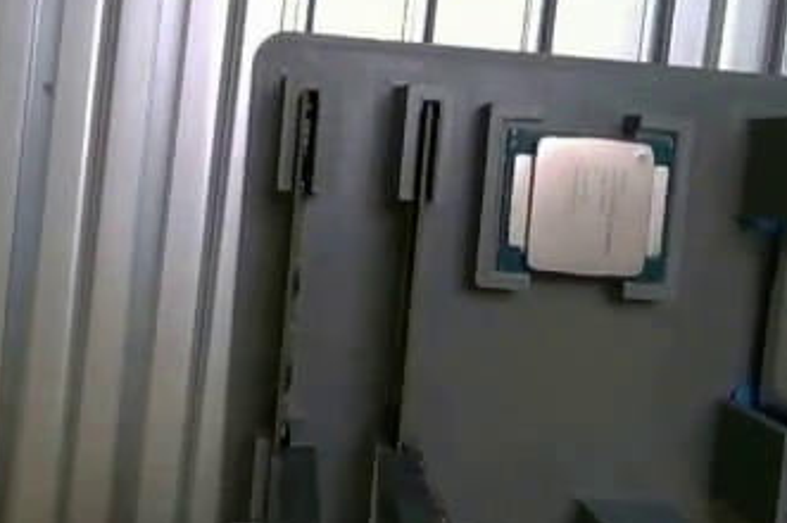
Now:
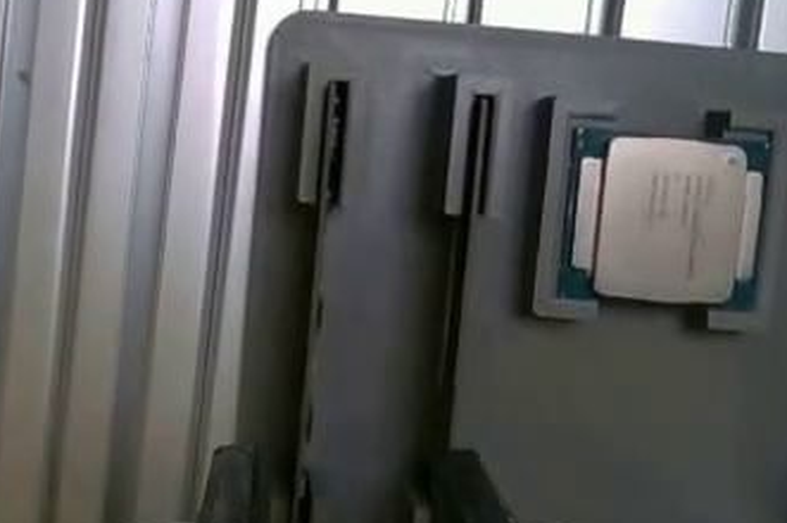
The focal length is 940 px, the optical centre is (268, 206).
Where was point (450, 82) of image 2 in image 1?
[403, 90]
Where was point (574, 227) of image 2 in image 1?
[509, 212]
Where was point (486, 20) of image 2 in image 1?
[437, 39]
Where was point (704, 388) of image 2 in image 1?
[625, 350]
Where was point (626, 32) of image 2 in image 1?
[555, 47]
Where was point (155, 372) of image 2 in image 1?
[158, 337]
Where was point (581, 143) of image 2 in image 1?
[514, 142]
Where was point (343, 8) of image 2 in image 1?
[317, 29]
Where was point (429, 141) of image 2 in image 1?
[388, 141]
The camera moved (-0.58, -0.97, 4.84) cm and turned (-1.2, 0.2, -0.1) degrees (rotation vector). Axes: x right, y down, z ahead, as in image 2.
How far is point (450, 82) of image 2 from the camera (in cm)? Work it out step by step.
Same point in image 1: (403, 90)
Lens distortion: small
Corrected for the turn = (403, 90) rotated by (1.2, -0.2, 0.1) degrees = (400, 70)
Disparity in x = 400 - 450 = -50 px
Pixels from centre = 400 - 268 = 132 px
Depth = (focal length * move right - pixels from centre * move ahead) / disparity = (940 * (-0.58) - 132 * 4.84) / (-50) = (-545.2 - 638.88) / (-50) = -1184.08 / (-50) = 23.7 cm
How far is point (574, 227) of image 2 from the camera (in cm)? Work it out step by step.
Same point in image 1: (509, 212)
Lens distortion: small
Corrected for the turn = (509, 212) rotated by (1.2, -0.2, 0.1) degrees = (506, 193)
Disparity in x = 506 - 574 = -68 px
Pixels from centre = 506 - 268 = 238 px
Depth = (focal length * move right - pixels from centre * move ahead) / disparity = (940 * (-0.58) - 238 * 4.84) / (-68) = (-545.2 - 1151.92) / (-68) = -1697.12 / (-68) = 25.0 cm
